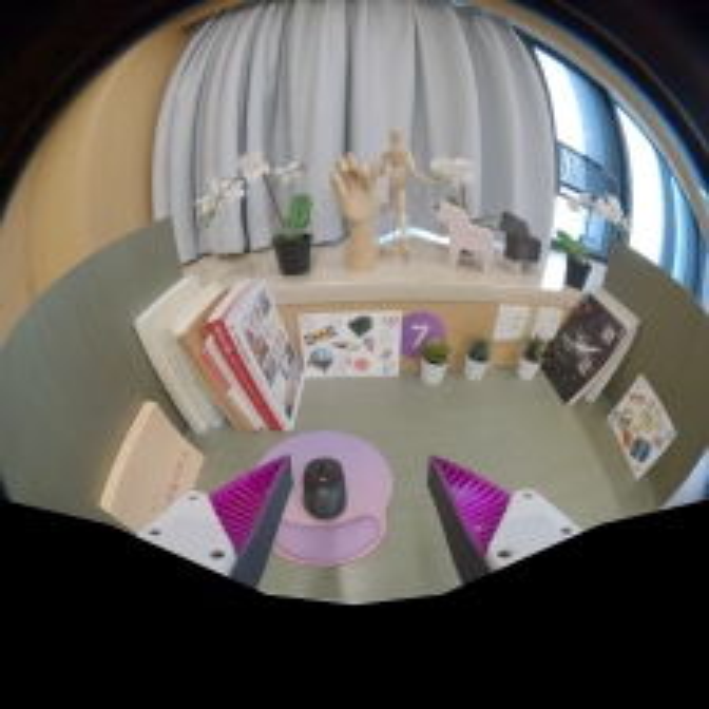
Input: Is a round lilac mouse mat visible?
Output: yes
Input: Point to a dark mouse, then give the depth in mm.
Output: x=321, y=485, 362 mm
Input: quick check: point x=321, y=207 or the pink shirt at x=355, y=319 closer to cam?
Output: not in the image
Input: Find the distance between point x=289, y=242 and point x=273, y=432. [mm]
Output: 386 mm
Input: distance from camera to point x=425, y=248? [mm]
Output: 733 mm
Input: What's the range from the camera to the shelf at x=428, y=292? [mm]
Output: 535 mm
